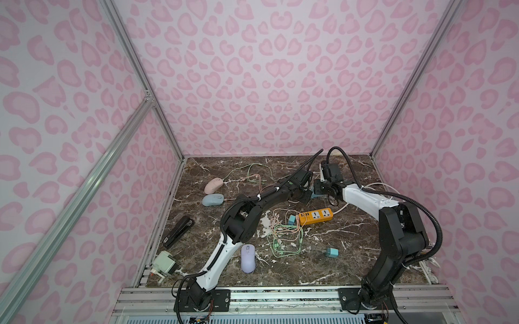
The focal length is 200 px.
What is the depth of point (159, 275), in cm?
80.1
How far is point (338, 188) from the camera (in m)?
0.70
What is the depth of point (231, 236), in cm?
62.9
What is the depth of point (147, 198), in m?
0.97
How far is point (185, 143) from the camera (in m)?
1.21
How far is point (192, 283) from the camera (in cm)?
65.9
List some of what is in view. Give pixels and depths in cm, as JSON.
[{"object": "lavender wireless mouse", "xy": [248, 250], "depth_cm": 84.3}, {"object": "green charging cable", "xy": [270, 239], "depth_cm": 90.2}]
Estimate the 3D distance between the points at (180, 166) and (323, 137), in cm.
87.6
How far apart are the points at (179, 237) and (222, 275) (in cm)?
26.5
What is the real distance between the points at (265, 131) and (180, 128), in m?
0.47
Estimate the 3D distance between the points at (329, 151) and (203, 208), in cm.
65.8
